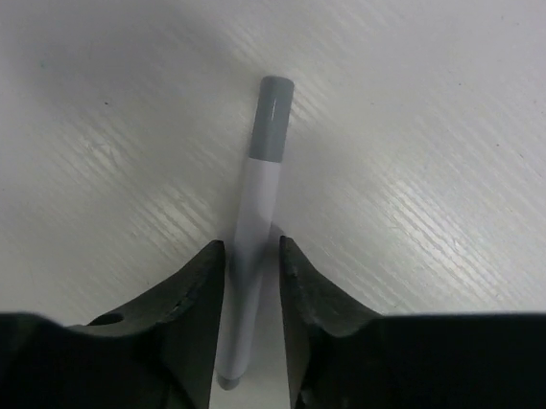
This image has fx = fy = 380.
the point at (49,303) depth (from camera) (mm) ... 154
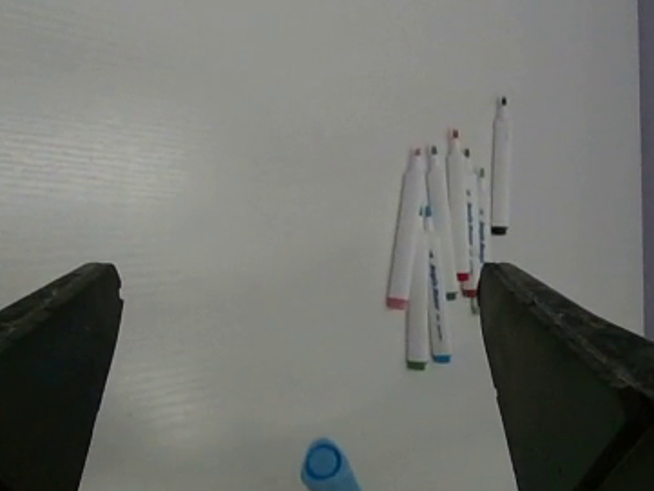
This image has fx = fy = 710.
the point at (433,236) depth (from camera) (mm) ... 503
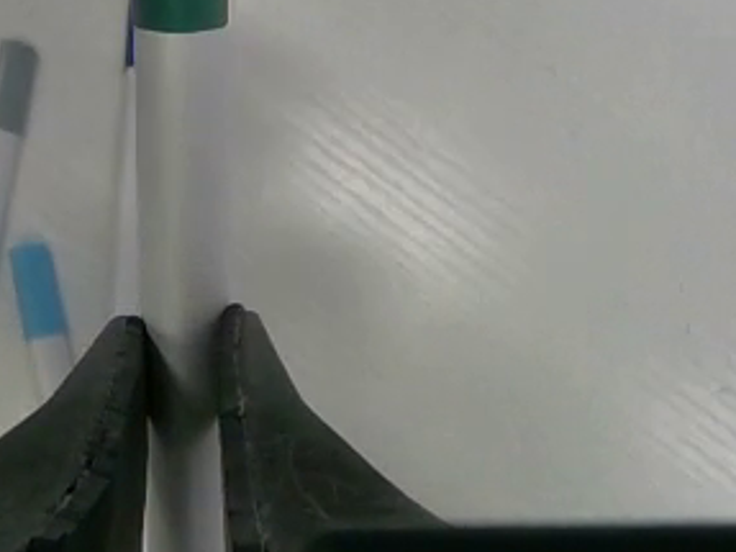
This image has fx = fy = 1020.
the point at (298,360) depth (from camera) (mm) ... 301
